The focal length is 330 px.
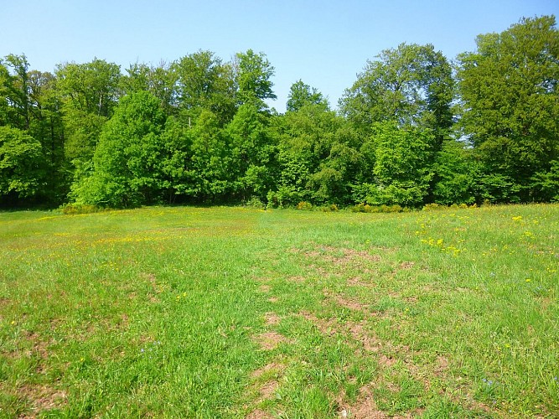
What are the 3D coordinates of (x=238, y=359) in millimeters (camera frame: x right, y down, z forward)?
(-642, 2338, 5148)

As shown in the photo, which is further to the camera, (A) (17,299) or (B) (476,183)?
(B) (476,183)

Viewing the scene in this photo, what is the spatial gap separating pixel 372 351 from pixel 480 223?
34.7 ft

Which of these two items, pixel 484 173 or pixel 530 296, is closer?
pixel 530 296

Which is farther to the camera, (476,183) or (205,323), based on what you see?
(476,183)

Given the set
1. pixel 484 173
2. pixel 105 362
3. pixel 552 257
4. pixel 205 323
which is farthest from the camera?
pixel 484 173

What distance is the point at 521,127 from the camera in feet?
109

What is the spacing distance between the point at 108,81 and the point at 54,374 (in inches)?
2024

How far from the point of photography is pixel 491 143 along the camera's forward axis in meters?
34.2

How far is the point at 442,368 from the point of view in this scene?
4.65m

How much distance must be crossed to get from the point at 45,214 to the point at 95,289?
36.3 meters

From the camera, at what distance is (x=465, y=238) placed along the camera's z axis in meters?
11.0

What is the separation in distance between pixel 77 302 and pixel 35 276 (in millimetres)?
2811

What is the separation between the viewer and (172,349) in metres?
5.46

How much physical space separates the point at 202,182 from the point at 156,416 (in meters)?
36.7

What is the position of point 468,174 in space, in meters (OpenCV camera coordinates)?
(21.75, -3.99, 37.81)

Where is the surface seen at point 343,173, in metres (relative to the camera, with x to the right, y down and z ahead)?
(7.72, -4.42, 39.91)

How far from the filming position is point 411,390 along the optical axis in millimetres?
4277

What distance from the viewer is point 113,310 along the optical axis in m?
6.81

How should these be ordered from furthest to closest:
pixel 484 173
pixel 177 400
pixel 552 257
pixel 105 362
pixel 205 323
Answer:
pixel 484 173
pixel 552 257
pixel 205 323
pixel 105 362
pixel 177 400

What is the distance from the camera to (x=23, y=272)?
9328mm

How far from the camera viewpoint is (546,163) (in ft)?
116

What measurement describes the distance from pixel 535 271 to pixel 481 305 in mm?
2574
